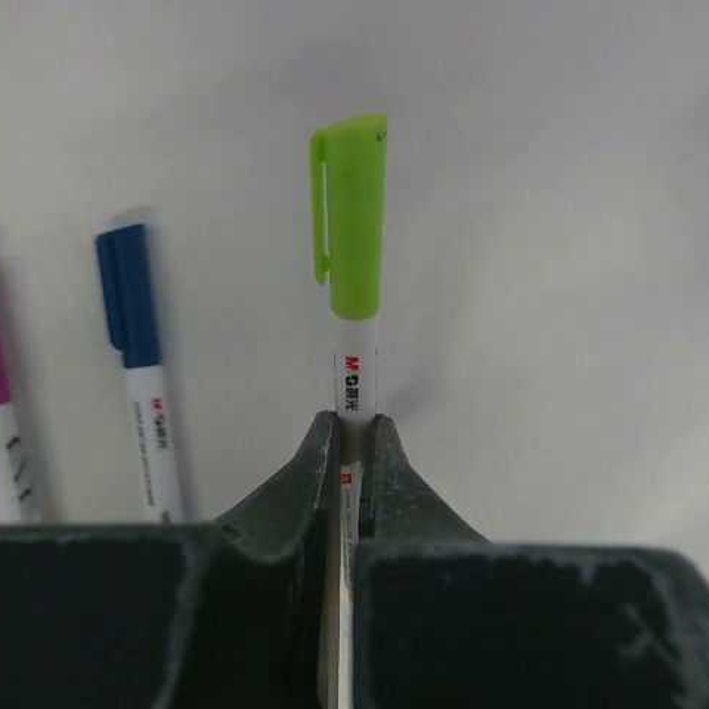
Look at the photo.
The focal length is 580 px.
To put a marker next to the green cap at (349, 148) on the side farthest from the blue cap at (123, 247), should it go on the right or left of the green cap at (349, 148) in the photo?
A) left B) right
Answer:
B)
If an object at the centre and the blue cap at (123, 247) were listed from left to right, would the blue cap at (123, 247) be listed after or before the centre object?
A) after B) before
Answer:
B)
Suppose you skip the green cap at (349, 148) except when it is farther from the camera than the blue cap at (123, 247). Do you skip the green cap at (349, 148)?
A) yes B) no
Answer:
A)
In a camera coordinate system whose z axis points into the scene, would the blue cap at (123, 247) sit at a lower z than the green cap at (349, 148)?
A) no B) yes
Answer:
A)
